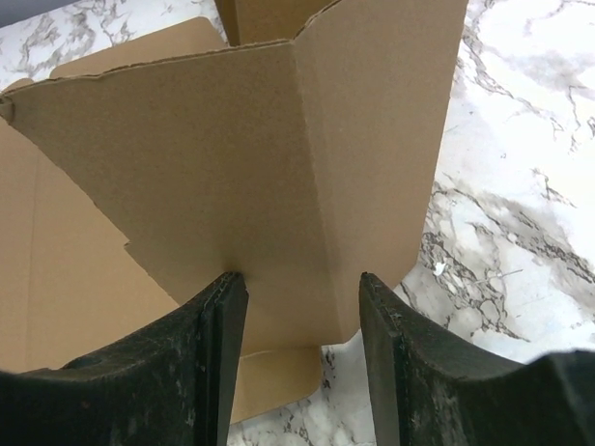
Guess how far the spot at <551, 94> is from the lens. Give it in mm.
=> 287 mm, roughly.
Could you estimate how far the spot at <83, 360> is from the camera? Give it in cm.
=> I'd estimate 7.6 cm.
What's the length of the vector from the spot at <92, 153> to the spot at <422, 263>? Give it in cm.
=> Just about 19.0 cm.
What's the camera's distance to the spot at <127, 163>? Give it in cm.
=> Around 10.5 cm.
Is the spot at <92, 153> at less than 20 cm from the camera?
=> Yes
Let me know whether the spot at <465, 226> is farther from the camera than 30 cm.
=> No
